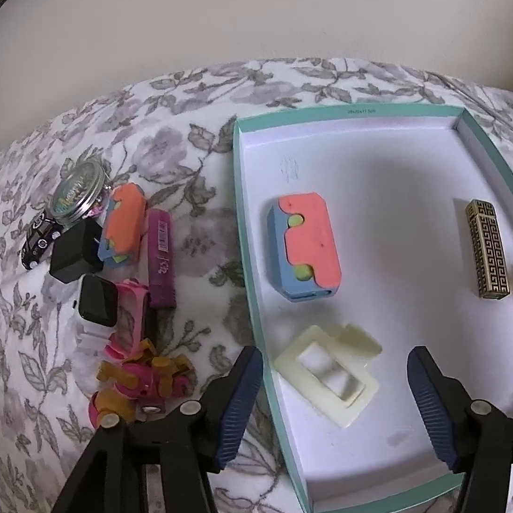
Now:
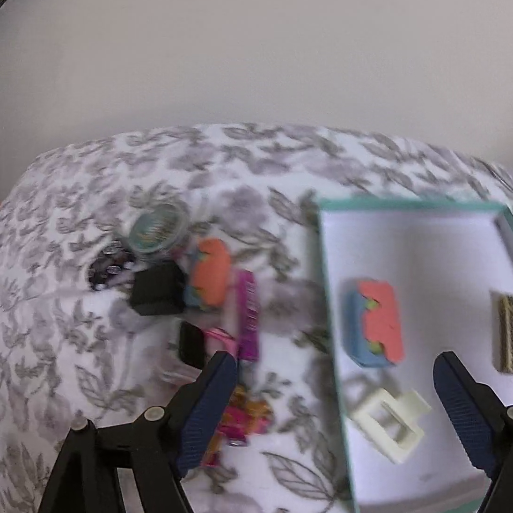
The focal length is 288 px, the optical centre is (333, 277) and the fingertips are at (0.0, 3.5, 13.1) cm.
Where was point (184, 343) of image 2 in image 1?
[85, 299]
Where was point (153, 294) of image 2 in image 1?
[69, 256]
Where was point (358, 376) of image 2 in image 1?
[284, 310]
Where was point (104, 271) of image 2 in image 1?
[34, 248]
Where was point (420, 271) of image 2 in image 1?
[361, 181]
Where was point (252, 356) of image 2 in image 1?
[165, 303]
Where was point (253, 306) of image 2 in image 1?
[164, 246]
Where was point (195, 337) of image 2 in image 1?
[109, 294]
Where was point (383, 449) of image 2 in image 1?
[323, 409]
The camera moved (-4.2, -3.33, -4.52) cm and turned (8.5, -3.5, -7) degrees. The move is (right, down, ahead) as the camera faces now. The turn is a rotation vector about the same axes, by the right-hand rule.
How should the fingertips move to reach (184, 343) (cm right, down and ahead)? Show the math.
Same point in image 1: (85, 299)
Lens distortion: too large to triangulate
Depth by eye: about 18.7 cm
Right of the camera: about -10.9 cm
Down from the camera: about 4.8 cm
From the fingertips = (right, down, depth) - fingertips = (-10.9, 4.8, 18.7) - (0.0, 3.5, 13.1) = (-10.9, 1.3, 5.6) cm
Between the fingers? no
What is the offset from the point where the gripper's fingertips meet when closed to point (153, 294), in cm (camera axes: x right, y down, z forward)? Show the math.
Same point in image 1: (69, 256)
Lens distortion: too large to triangulate
Depth by eye: about 21.7 cm
Right of the camera: about -15.8 cm
Down from the camera: about 1.5 cm
From the fingertips = (right, down, depth) - fingertips = (-15.8, 1.5, 21.7) - (0.0, 3.5, 13.1) = (-15.8, -2.0, 8.6) cm
Between the fingers? no
